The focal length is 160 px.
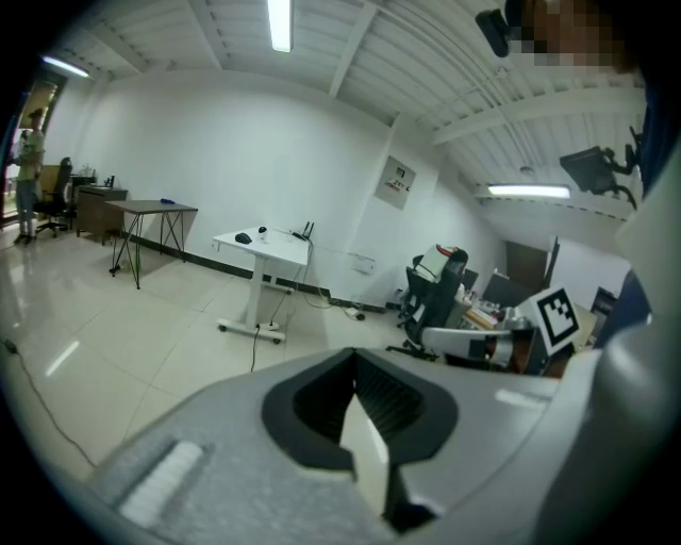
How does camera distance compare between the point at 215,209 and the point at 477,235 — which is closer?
the point at 215,209

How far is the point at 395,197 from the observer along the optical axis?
1.851m

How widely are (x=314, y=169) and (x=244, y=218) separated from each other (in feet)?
3.346

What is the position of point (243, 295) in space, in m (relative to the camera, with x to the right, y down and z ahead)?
(-1.114, 0.265, 1.536)

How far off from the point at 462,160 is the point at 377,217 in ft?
6.030

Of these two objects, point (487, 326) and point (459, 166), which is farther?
point (459, 166)

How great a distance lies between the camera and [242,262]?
1.823 m

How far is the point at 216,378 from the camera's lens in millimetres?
681

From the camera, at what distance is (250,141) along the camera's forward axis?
4.516 feet

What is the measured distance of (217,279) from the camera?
1.578 meters

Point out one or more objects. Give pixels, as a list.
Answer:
- table [280, 246]

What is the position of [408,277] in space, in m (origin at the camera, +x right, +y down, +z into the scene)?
(0.831, 0.088, 2.088)

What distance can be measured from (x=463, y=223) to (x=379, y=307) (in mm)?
2222

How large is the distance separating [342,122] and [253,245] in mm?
1873

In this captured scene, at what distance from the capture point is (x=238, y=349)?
0.946 metres

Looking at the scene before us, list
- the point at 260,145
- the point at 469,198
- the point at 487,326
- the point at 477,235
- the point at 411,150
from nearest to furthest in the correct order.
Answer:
the point at 487,326 < the point at 260,145 < the point at 411,150 < the point at 469,198 < the point at 477,235

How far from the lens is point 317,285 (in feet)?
6.991

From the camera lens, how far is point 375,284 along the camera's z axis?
2188 millimetres
